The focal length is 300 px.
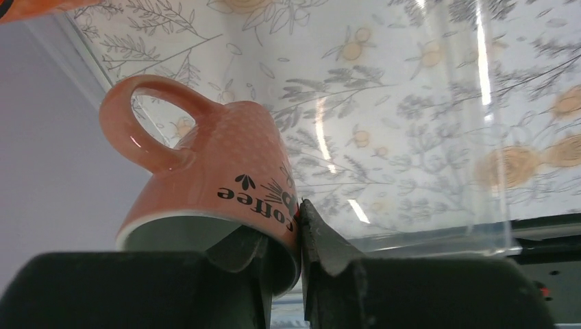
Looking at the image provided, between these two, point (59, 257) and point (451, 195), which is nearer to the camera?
point (59, 257)

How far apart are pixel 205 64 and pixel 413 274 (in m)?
0.20

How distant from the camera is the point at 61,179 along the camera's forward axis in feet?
0.87

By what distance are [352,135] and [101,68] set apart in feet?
0.61

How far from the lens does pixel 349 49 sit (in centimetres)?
18.0

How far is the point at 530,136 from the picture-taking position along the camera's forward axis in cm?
19.6

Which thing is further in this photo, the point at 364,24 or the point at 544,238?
the point at 544,238

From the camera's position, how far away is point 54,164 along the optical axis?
257 millimetres

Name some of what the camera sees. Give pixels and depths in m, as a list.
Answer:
- mug (205,172): 0.102 m

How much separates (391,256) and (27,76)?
0.33 metres

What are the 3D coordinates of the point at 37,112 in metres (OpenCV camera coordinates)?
(-0.202, -0.044, 0.231)

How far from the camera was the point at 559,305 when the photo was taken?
0.920 feet

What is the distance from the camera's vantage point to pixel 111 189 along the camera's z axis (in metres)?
0.27

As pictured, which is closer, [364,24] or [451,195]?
[364,24]

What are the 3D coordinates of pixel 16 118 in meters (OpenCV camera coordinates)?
(-0.223, -0.039, 0.236)

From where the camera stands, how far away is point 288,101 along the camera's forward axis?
20.5 centimetres

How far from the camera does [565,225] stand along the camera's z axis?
0.780 feet

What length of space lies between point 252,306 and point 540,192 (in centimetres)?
25.2
